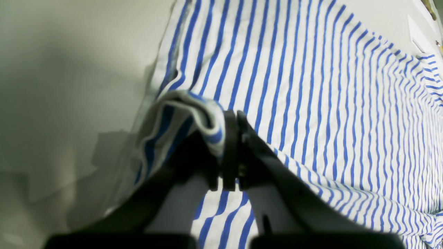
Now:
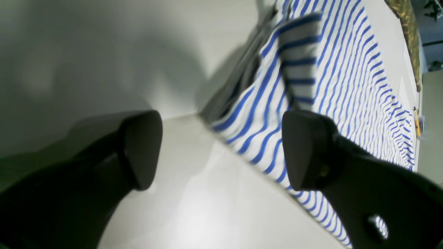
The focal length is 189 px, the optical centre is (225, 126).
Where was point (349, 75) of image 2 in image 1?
[310, 67]
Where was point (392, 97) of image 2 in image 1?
[395, 53]
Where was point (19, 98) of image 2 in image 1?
out of view
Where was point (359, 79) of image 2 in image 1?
[331, 60]
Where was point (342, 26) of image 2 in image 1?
[280, 16]
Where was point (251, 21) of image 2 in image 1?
[134, 94]
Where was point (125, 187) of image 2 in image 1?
on the gripper
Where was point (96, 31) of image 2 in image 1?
out of view
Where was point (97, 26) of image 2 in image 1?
out of view
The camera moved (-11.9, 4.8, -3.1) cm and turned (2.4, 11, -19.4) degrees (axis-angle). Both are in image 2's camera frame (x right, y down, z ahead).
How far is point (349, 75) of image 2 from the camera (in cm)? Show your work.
In image 1: (310, 67)
Lens distortion: small
Without the rotation = (310, 67) rotated by (-2.4, -11, 19.4) degrees = (281, 102)
Parallax in x = 281 - 349 = -68 px
Pixels from centre = 281 - 225 = 56 px
Depth = (focal length × move right - pixels from centre × move ahead) / parallax = (189 × (-11.9) - 56 × (-3.1)) / (-68) = (-2249.1 - (-173.6)) / (-68) = -2075.5 / (-68) = 30.5 cm
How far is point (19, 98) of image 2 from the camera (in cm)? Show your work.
In image 1: out of view, so can't triangulate
Depth by eye ≈ 8.5 cm
